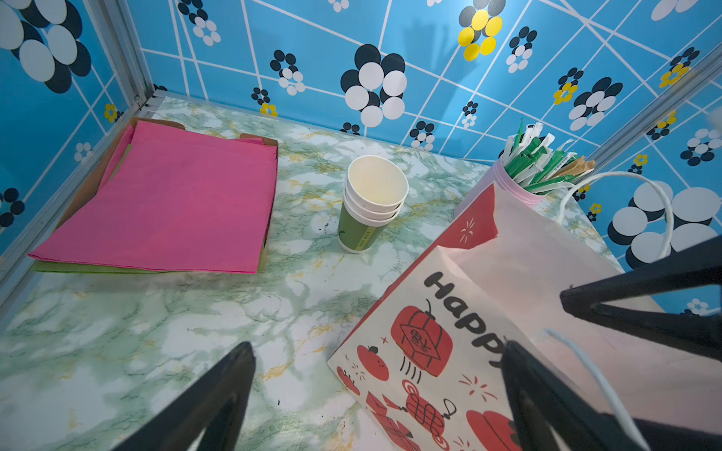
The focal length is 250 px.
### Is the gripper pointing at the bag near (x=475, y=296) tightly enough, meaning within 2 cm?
no

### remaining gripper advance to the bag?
3.5 cm

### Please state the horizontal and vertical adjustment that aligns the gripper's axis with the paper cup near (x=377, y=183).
right 0.8 cm; down 5.5 cm

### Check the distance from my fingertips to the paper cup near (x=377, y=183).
31.8 cm

